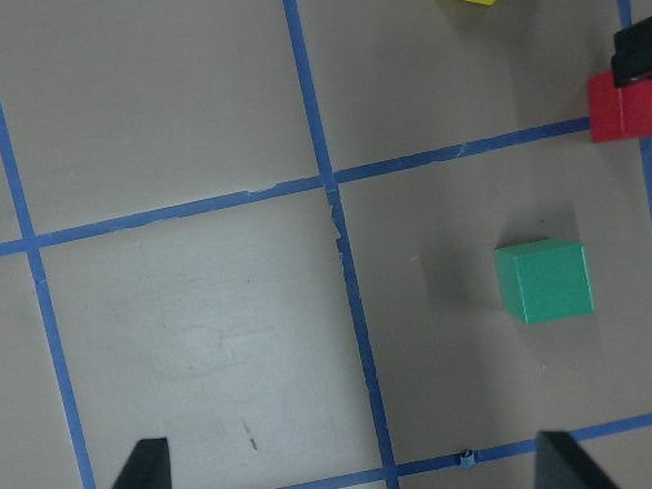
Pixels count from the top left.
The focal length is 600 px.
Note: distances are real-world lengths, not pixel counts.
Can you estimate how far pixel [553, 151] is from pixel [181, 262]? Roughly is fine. 30 cm
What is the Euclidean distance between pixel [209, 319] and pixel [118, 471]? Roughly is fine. 15 cm
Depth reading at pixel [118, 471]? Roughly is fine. 48 cm
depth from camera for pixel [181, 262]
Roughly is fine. 46 cm
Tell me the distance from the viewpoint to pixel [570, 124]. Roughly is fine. 46 cm
